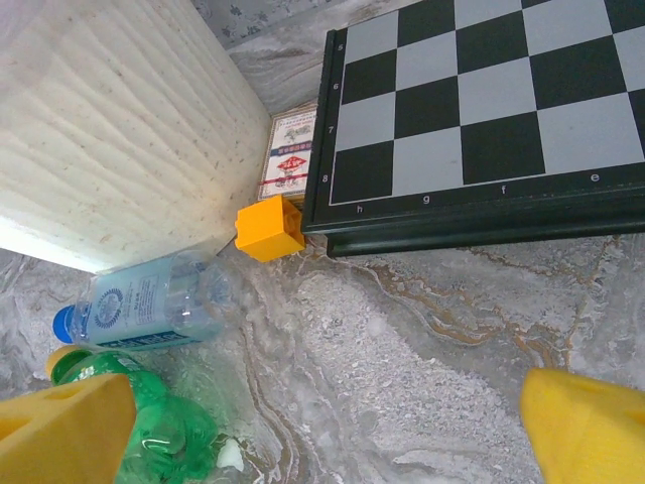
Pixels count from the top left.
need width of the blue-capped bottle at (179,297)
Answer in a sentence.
A gripper closing on the blue-capped bottle at (179,297) needs an opening of about 2.4 in.
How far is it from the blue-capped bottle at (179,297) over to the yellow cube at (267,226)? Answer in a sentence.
As the crow flies, the blue-capped bottle at (179,297) to the yellow cube at (267,226) is 2.9 in.
